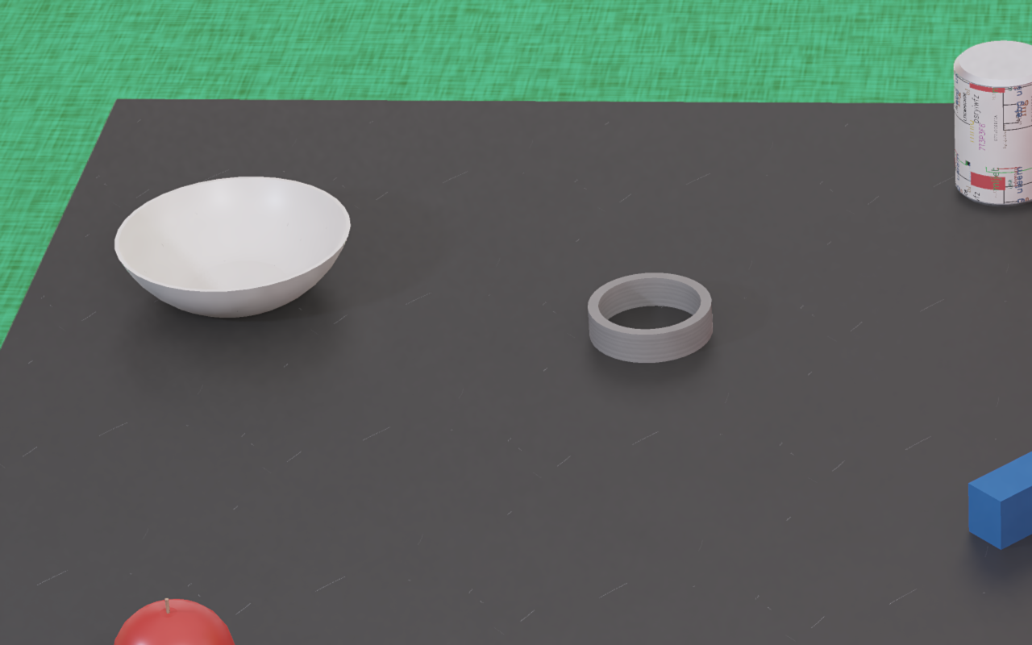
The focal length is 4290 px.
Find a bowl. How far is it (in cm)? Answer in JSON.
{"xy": [233, 244], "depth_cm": 331.7}
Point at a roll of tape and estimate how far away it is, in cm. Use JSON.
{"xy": [650, 339], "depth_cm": 313.2}
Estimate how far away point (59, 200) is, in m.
5.149
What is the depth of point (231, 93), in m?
5.365
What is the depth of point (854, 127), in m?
3.440
